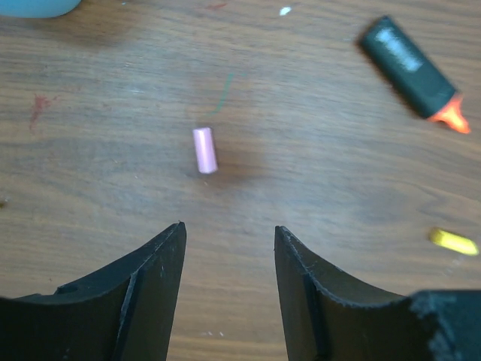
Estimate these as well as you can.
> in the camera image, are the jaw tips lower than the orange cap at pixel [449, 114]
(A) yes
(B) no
(A) yes
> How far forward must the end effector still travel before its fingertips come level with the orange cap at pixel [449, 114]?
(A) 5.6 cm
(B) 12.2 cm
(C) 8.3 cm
(C) 8.3 cm
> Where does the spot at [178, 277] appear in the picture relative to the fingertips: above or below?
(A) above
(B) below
(B) below
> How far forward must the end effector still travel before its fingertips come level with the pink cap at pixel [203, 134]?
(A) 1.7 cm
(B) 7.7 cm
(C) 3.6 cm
(B) 7.7 cm
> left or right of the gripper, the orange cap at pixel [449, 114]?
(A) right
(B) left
(A) right
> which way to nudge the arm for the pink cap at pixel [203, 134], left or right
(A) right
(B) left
(B) left
